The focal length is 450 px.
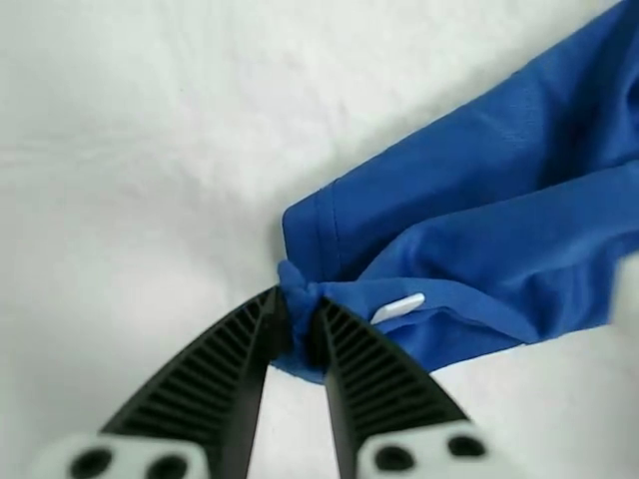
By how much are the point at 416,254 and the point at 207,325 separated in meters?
0.096

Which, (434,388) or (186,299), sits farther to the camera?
(186,299)

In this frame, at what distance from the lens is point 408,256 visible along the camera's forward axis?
15.8cm

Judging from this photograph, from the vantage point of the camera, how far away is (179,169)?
18.3cm

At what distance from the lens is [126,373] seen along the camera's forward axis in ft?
0.665

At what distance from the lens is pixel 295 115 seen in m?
0.175

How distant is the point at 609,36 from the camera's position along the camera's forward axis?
0.494 feet

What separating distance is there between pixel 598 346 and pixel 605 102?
97mm

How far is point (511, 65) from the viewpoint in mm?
165

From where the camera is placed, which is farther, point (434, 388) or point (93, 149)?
point (93, 149)

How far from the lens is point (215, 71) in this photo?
0.571 ft

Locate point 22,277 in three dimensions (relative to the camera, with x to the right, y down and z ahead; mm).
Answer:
(-130, 17, 198)

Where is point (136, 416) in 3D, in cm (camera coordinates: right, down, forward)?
(-3.4, 3.3, 8.3)

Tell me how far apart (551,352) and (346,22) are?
0.153 meters

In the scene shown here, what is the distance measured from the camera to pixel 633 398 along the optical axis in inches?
7.32

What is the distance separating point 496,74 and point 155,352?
0.589 feet

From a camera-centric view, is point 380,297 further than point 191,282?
No

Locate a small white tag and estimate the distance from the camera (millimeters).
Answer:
(398,306), 146 millimeters
